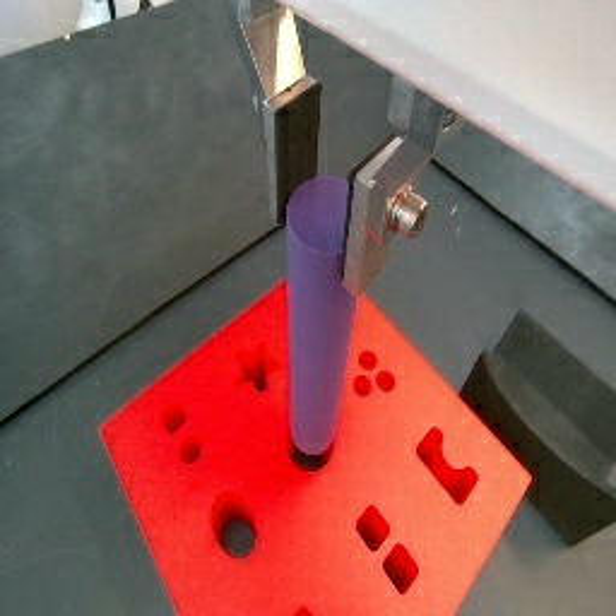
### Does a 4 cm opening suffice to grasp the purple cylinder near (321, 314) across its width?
Yes

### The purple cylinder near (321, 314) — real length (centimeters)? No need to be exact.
14

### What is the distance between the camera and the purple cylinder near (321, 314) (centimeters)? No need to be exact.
16

